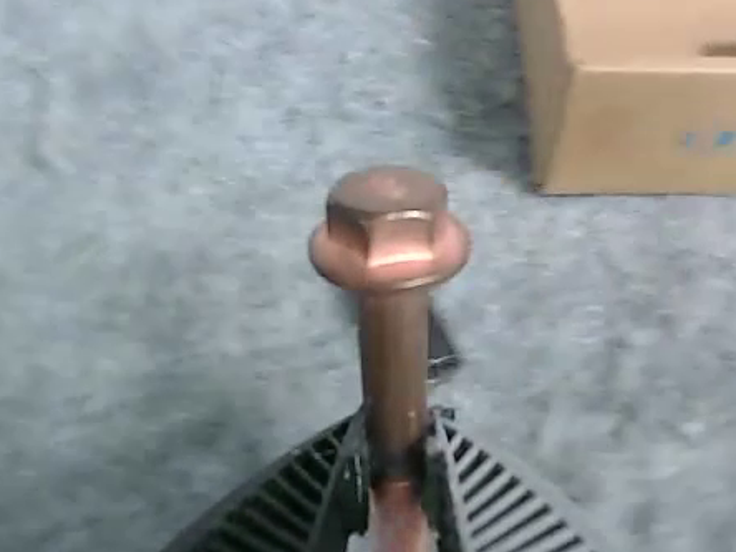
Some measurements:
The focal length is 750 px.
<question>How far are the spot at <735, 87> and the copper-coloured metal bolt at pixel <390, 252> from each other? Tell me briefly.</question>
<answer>Looks like 5 inches.</answer>
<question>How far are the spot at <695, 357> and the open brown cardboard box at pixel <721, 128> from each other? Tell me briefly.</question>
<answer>Looks like 2 inches.</answer>
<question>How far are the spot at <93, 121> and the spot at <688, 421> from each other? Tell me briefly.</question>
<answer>Looks like 8 inches.</answer>
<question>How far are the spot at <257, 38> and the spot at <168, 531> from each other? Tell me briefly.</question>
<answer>Looks like 6 inches.</answer>
